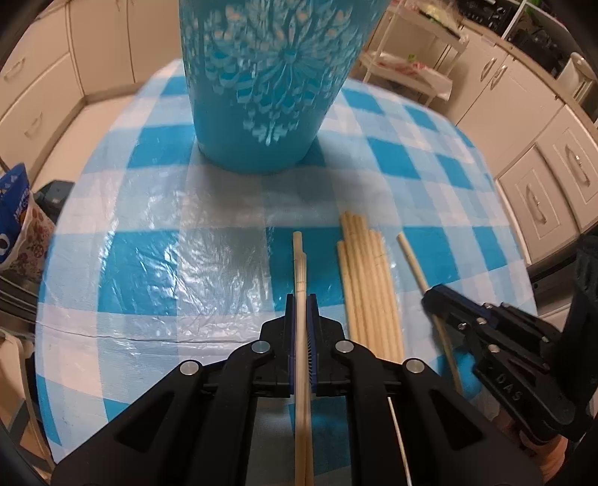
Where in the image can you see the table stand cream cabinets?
[552,175]

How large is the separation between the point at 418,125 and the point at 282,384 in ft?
1.188

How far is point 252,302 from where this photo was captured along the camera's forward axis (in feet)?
0.423

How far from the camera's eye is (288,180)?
0.175 m

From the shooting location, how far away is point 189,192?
0.490 feet

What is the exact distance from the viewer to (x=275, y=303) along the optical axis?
132mm

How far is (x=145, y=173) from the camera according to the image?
146 mm

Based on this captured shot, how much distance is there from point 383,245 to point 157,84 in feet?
1.032

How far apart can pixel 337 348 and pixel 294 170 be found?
14.3 cm

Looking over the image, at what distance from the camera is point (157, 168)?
0.151 meters

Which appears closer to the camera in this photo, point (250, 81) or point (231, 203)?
point (250, 81)

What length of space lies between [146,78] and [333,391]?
4.435 feet

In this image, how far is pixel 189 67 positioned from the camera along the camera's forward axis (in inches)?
3.64

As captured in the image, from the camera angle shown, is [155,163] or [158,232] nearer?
[158,232]

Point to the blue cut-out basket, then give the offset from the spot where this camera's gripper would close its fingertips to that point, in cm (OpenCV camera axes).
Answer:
(269,86), offset (-1.4, -11.4, -3.4)

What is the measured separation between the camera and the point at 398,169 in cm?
21.5

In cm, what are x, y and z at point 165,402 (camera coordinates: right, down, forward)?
(-3.9, 4.7, 4.8)

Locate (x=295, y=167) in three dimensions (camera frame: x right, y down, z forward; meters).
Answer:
(-0.002, -0.062, 0.182)

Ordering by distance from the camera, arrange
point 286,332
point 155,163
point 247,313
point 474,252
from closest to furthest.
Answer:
point 286,332
point 247,313
point 155,163
point 474,252
